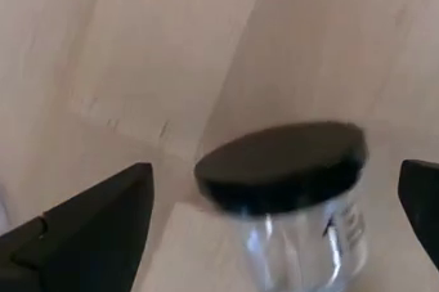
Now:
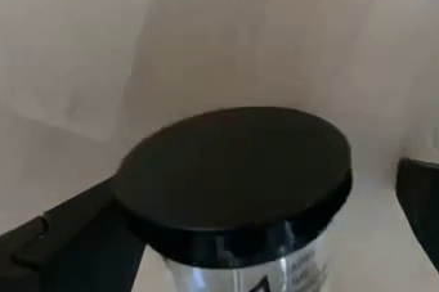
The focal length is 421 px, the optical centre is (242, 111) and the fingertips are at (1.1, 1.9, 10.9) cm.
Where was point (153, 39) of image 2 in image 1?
[235, 81]
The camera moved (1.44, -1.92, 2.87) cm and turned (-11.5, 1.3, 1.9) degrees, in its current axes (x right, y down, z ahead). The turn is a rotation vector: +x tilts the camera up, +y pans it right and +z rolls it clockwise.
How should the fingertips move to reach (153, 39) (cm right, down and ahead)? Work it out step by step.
In image 1: (235, 81)
Lens distortion: small
With the camera's turn undone = (235, 81) rotated by (11.5, -1.3, -1.9) degrees = (223, -6)
Disparity in x = 223 − 153 = 70 px
Pixels from centre = 223 − 242 = -19 px
Depth = (focal length × move right − pixels from centre × move ahead) ÷ disparity = (421 × 1.44 − (-19) × 2.87) ÷ 70 = (606.24 − (-54.53)) ÷ 70 = 660.77 ÷ 70 = 9.4 cm
Right of the camera = (x − centre x) × depth ÷ focal length = (153 − 242) × 9.4 ÷ 421 = -2.0 cm
Down from the camera = (y − centre y) × depth ÷ focal length = (39 − 111) × 9.4 ÷ 421 = -1.6 cm
Offset = (right, down, depth) − fingertips = (-2.0, -1.6, 9.4) − (1.1, 1.9, 10.9) = (-3.1, -3.5, -1.5) cm
Is that point where the fingertips would close? no
